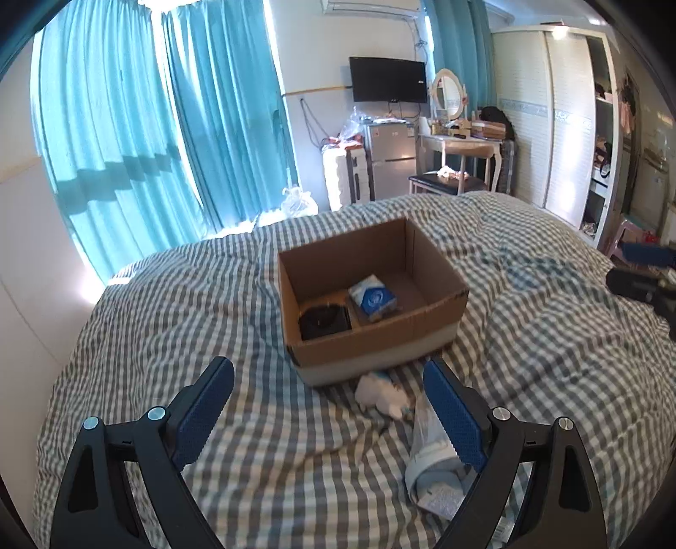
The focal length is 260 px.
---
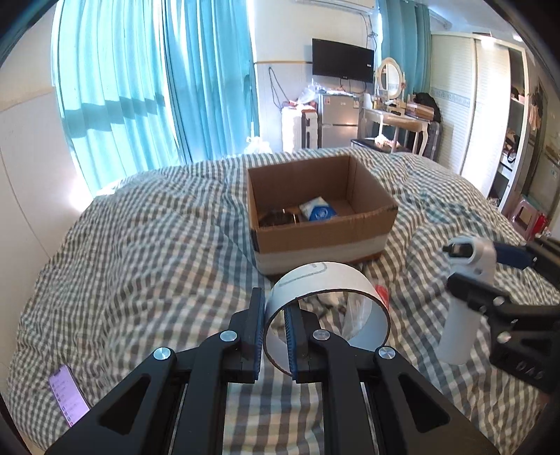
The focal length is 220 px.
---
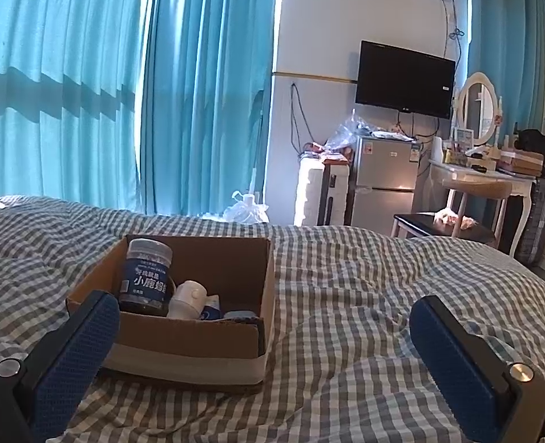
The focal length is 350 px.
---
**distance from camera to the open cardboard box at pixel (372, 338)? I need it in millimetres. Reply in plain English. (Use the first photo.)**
Along the camera's viewing axis, the open cardboard box at pixel (372, 338) is 271 mm out.

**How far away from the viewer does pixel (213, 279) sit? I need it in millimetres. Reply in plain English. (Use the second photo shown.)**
The distance between the lens and pixel (213, 279) is 294 mm.

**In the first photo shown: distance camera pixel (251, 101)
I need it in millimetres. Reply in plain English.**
From the lens, pixel (251, 101) is about 1719 mm away.

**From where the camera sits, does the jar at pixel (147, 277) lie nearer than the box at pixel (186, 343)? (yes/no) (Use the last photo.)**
no

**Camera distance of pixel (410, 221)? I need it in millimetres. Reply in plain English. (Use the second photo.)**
As far as I can tell, pixel (410, 221) is 388 mm from the camera.

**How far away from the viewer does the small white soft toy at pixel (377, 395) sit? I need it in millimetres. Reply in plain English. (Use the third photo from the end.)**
The camera sees the small white soft toy at pixel (377, 395) at a depth of 286 mm.

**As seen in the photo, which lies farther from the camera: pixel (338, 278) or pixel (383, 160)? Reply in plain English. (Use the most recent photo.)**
Of pixel (338, 278) and pixel (383, 160), the camera is farther from pixel (383, 160).

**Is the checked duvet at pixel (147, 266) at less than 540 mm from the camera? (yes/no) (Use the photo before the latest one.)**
yes

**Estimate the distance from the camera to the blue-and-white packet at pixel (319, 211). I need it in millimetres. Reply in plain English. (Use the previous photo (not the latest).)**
The blue-and-white packet at pixel (319, 211) is at a depth of 407 mm.

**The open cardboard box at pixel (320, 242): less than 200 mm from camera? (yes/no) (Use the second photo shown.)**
no

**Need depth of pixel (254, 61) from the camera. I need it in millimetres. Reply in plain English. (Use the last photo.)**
Pixel (254, 61) lies at roughly 2290 mm from the camera.

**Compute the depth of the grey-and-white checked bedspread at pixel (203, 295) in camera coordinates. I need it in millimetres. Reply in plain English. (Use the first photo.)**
Along the camera's viewing axis, the grey-and-white checked bedspread at pixel (203, 295) is 441 mm out.

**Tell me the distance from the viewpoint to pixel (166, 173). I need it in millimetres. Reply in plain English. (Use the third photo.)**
The image puts pixel (166, 173) at a depth of 2481 mm.

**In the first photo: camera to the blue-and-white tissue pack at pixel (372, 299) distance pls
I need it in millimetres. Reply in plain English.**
In camera coordinates, the blue-and-white tissue pack at pixel (372, 299) has a depth of 401 mm.

